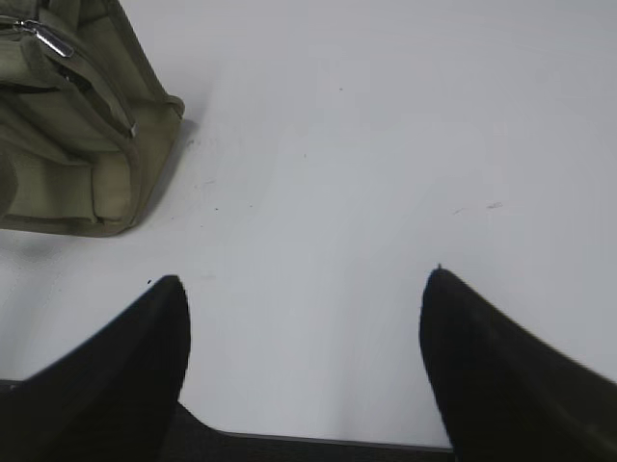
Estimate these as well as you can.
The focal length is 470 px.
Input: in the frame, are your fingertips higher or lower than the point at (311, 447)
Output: Higher
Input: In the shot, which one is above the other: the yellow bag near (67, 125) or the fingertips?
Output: The yellow bag near (67, 125)
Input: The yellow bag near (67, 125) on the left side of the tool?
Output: Yes
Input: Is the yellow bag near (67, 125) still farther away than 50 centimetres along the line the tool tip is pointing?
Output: No
